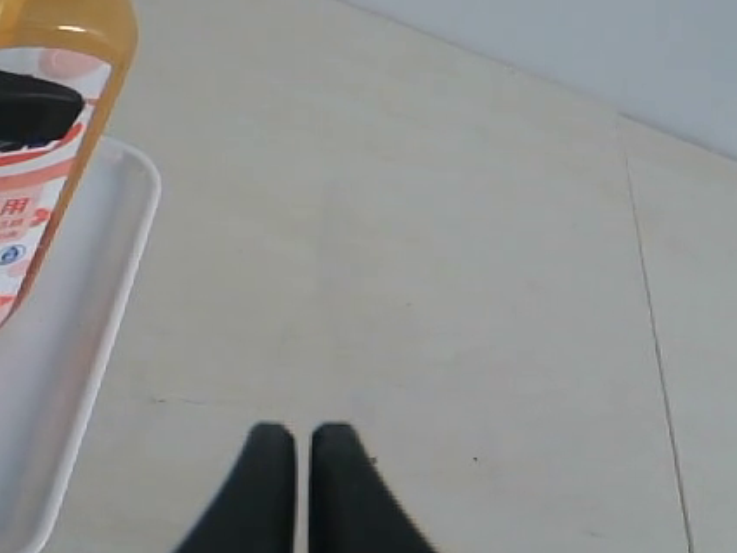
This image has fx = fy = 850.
Between point [665, 6] and point [467, 392], the greater distance from the camera belongs to point [665, 6].
In the comparison between point [654, 6] and point [122, 111], the closer to the camera is point [122, 111].
The image puts point [656, 229] at a depth of 0.688 m.
Point [503, 510] and point [61, 252] are 0.281 m apart.
Measured from the camera, point [503, 510] is 0.481 m away.
